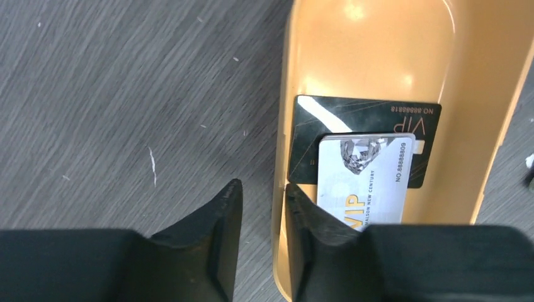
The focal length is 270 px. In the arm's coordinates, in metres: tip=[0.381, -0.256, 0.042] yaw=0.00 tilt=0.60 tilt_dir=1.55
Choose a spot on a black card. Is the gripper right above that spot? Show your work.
Black card: at (327, 114)
Where the gripper would land: (262, 171)
Error right in the picture ≈ 0.037 m
Error up in the picture ≈ 0.037 m
Picture right, in the arm's axes = (cos(yaw), sin(yaw)) = (cos(0.00), sin(0.00)) = (1.000, 0.000)
Picture up, in the arm's axes = (-sin(yaw), cos(yaw)) = (0.000, 1.000)
Move = error right × picture right + error up × picture up = 0.037 × (1.000, 0.000) + 0.037 × (0.000, 1.000) = (0.037, 0.037) m
New position = tip + move = (0.381, -0.256) + (0.037, 0.037) = (0.418, -0.219) m
Distance to move = √(0.037² + 0.037²) = 0.052 m
Lined up (within 0.02 m)? 0.052 ≥ 0.02, so no
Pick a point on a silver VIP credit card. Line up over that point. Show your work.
Silver VIP credit card: at (364, 160)
Where the gripper would land: (262, 171)
Error right in the picture ≈ 0.059 m
Error up in the picture ≈ 0.010 m
Picture right, in the arm's axes = (cos(yaw), sin(yaw)) = (cos(0.00), sin(0.00)) = (1.000, 0.000)
Picture up, in the arm's axes = (-sin(yaw), cos(yaw)) = (0.000, 1.000)
Move = error right × picture right + error up × picture up = 0.059 × (1.000, 0.000) + 0.010 × (0.000, 1.000) = (0.059, 0.010) m
New position = tip + move = (0.381, -0.256) + (0.059, 0.010) = (0.440, -0.246) m
Distance to move = √(0.059² + 0.010²) = 0.060 m
Lined up already (within 0.02 m)? 0.060 ≥ 0.02, so no
